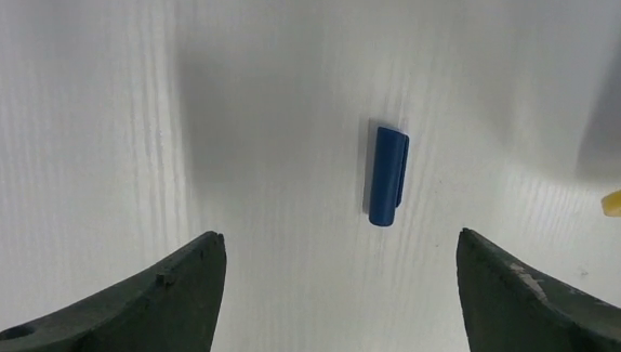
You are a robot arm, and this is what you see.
### From the camera, how far is point (554, 342), in centimeters? Reply in plain English.
Close to 7.5 cm.

### From the camera, how far is point (564, 235), in centimeters? Reply in plain English.
Close to 21.8 cm.

### From the camera, how far is point (374, 285), in centimeters? Reply in plain English.
Close to 21.6 cm.

